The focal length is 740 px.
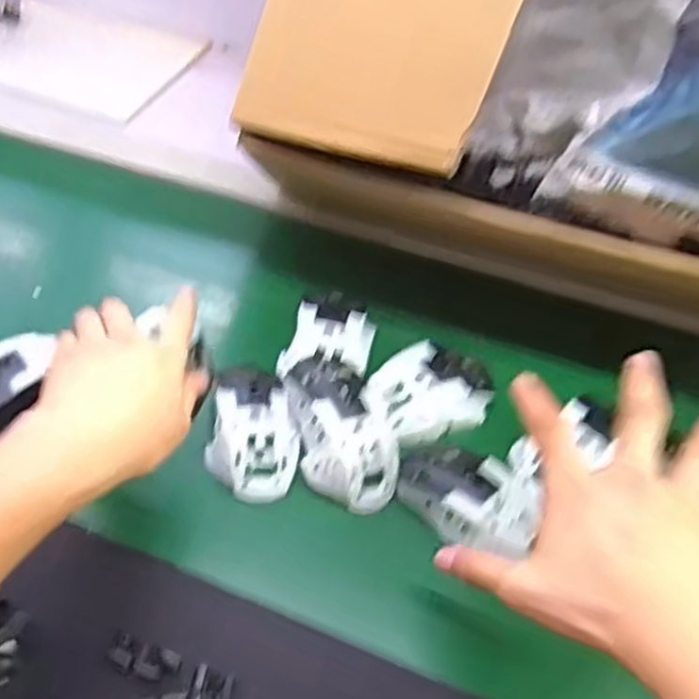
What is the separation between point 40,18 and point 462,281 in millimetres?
667

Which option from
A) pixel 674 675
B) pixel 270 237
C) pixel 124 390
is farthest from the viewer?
pixel 270 237

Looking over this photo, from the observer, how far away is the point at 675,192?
0.618 m

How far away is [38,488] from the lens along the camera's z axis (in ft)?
1.058

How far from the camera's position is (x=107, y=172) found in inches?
43.51

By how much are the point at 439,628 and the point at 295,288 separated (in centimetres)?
38.6

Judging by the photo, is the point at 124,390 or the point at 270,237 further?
the point at 270,237

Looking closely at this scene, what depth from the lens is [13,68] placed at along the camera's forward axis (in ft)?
3.019

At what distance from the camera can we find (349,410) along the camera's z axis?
0.525 meters

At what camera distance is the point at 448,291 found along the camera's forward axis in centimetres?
80.9

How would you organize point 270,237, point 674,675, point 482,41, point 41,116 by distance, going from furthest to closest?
point 41,116 → point 270,237 → point 482,41 → point 674,675

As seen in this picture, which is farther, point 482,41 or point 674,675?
point 482,41

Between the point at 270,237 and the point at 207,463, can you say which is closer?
the point at 207,463

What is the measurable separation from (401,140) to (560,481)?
0.842 ft

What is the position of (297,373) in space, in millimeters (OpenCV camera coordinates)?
(-45, 19, 555)

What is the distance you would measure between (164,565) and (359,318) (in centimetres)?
26.2

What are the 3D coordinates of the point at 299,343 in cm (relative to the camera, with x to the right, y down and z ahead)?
(-4.8, -0.3, 60.7)

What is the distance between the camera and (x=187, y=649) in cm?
43.1

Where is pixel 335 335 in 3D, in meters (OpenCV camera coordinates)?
(-0.020, -0.009, 0.609)

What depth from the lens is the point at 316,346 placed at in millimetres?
605

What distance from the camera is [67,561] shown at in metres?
0.426

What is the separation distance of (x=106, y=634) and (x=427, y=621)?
0.220 meters
